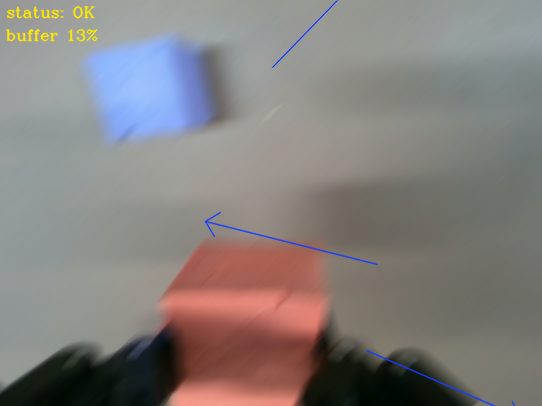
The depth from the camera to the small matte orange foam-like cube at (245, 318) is 126 millimetres.
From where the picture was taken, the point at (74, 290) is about 364 millimetres away.
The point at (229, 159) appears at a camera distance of 293 millimetres.
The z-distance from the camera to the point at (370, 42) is 250 millimetres.
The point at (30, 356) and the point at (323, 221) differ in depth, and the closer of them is the point at (323, 221).
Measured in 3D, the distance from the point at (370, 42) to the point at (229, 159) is 145 millimetres.
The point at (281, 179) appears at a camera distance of 294 millimetres.
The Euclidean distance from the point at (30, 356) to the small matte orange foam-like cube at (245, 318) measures 427 millimetres.
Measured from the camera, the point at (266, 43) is 258 millimetres away.
